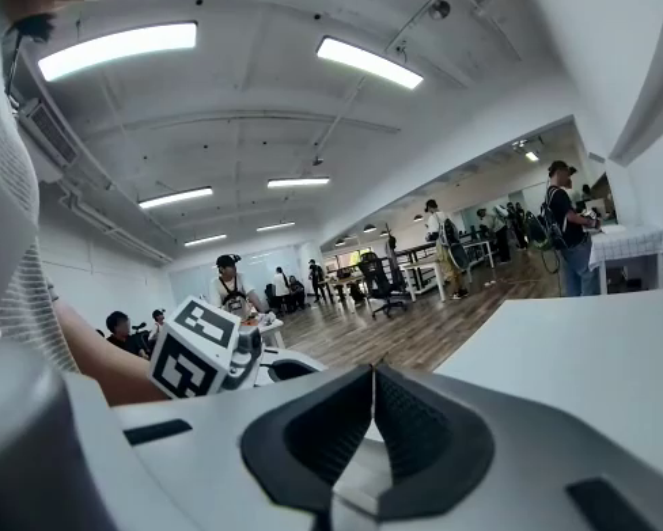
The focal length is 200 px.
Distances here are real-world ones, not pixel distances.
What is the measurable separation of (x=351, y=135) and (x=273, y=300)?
420.8 centimetres

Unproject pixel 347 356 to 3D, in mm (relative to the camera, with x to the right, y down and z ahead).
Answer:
(169, 1129, 2424)

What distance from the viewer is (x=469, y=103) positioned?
81.77 inches

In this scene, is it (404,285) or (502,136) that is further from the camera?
(404,285)

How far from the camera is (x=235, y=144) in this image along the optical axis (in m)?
3.197

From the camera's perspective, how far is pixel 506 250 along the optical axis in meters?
3.957

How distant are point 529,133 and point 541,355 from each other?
2.932m

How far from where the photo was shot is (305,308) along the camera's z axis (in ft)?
18.469

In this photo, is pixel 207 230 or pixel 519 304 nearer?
pixel 519 304

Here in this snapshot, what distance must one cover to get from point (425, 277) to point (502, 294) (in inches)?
82.26

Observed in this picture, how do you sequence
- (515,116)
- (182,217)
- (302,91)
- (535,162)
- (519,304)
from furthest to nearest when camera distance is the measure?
1. (182,217)
2. (535,162)
3. (302,91)
4. (515,116)
5. (519,304)

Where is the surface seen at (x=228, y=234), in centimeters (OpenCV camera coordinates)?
(-271.0, -80.9, 527.5)

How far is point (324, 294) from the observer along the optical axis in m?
5.253

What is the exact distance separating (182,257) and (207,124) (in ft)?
11.921

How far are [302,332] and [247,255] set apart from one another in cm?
256.2

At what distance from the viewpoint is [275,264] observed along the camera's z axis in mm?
5293

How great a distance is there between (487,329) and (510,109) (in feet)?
9.849

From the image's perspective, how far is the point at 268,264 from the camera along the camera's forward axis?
5279mm

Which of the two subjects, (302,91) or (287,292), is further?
(287,292)

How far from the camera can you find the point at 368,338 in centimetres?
273.8

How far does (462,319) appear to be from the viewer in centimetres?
220.1

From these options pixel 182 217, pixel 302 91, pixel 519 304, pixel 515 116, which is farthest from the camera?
pixel 182 217

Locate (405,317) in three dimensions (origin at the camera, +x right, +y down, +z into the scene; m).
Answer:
(1.155, 0.828, 3.046)
